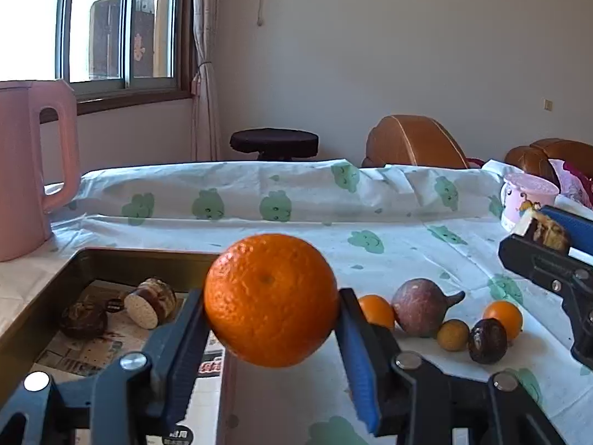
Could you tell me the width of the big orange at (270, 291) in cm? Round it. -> Approx. 4 cm.
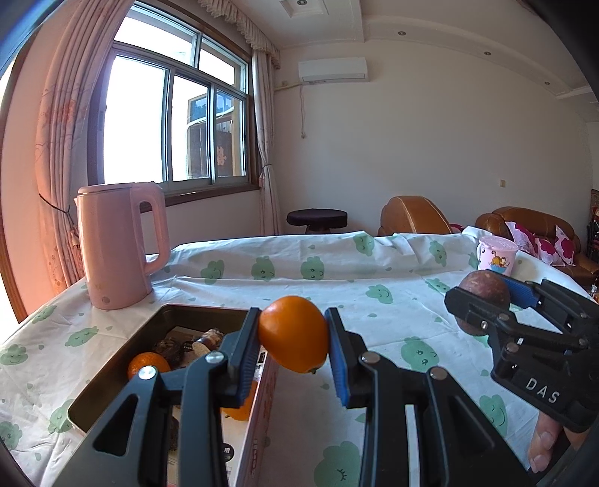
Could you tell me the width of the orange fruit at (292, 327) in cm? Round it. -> Approx. 3 cm.
